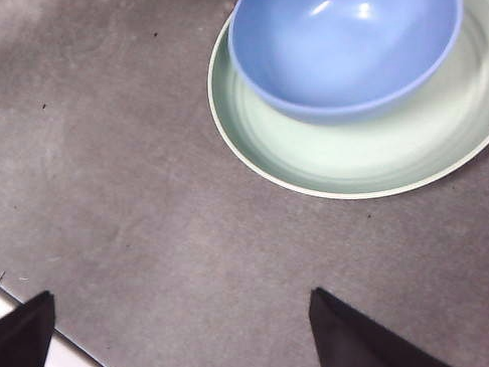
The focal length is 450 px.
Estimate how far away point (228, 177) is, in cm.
33.7
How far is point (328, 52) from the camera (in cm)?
34.2
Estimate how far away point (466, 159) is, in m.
0.268
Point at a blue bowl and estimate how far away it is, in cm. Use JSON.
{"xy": [336, 48], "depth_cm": 34.1}
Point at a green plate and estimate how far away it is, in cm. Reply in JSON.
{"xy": [396, 152], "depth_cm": 29.9}
